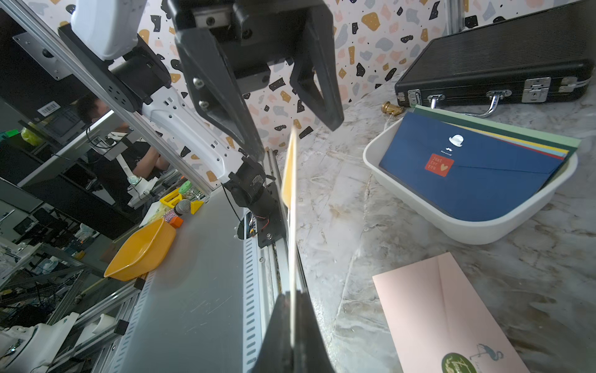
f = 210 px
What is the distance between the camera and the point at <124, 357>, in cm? It's about 47.9 centimetres away.
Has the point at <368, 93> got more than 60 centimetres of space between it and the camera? Yes
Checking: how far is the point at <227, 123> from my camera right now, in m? Somewhere near 0.154 metres.
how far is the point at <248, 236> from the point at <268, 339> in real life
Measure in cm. Looks like 48.1 centimetres.
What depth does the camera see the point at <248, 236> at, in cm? Estimated at 53.0 centimetres.
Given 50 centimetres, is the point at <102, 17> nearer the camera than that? Yes
